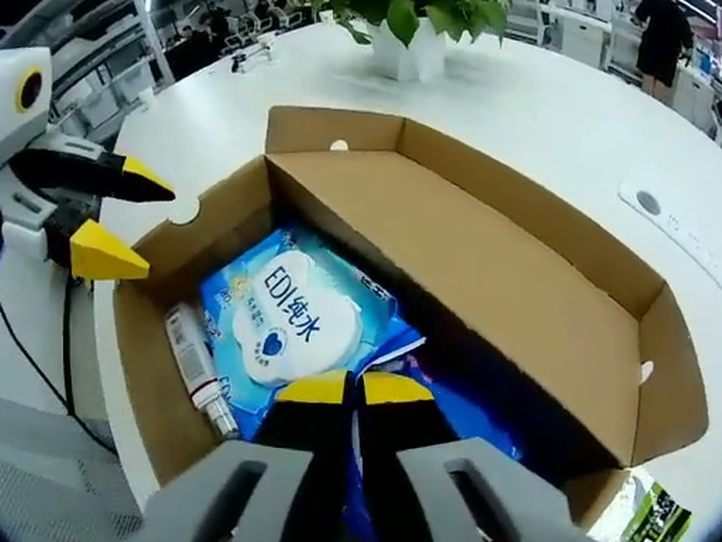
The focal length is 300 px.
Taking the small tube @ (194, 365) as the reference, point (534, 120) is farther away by 16.1 cm.
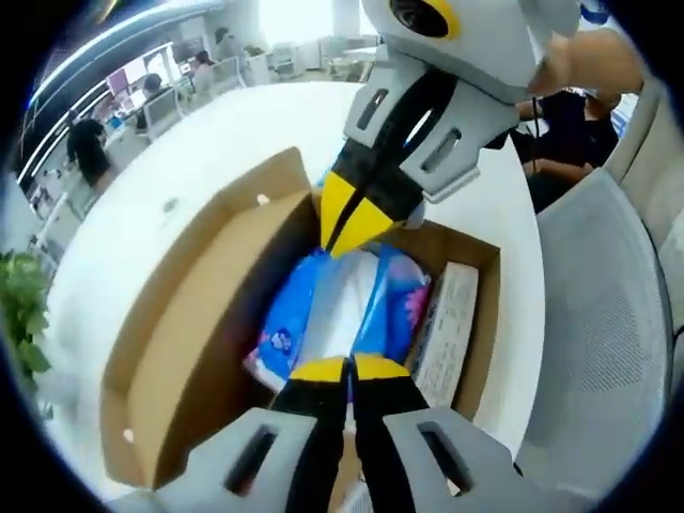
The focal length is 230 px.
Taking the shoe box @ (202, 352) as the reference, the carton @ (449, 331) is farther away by 2.6 cm.
